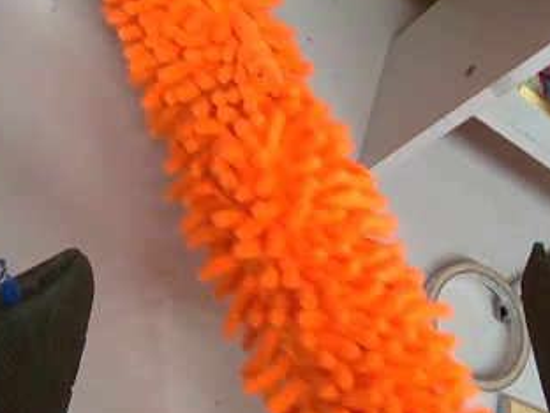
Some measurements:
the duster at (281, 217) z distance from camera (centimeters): 30.5
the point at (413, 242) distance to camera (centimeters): 50.9
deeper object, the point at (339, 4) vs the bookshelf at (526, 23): point at (339, 4)
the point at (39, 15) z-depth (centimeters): 43.1
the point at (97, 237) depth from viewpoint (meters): 0.396
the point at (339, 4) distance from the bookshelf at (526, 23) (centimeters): 21.0
